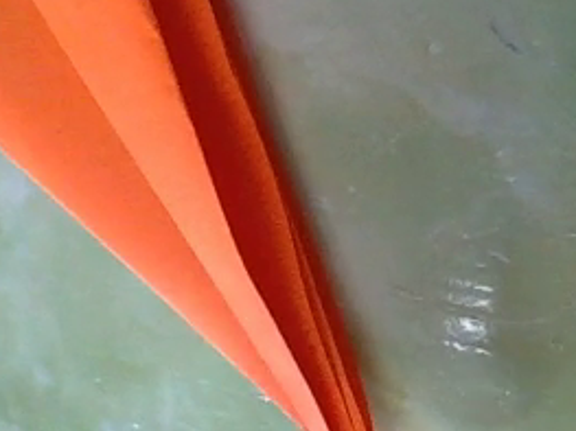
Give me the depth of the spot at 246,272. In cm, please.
Approximately 12 cm.
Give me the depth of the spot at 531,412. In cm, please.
Approximately 10 cm.
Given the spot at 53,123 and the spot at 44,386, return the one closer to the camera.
The spot at 53,123.
